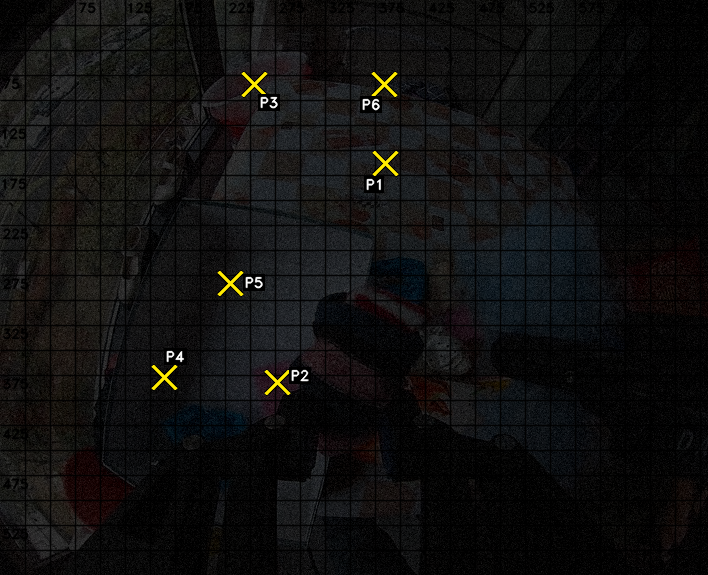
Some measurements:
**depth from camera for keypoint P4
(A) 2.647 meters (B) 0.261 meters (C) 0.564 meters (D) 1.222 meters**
(B) 0.261 meters

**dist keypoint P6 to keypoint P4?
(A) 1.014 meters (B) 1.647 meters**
(A) 1.014 meters

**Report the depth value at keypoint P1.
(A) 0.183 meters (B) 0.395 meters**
(B) 0.395 meters

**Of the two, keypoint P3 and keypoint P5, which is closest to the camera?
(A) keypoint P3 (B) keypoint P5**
(B) keypoint P5

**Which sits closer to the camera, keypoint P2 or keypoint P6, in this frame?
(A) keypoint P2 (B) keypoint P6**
(A) keypoint P2

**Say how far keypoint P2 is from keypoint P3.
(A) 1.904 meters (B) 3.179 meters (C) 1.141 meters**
(C) 1.141 meters

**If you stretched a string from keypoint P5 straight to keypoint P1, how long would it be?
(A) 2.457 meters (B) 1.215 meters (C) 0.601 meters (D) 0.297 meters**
(D) 0.297 meters

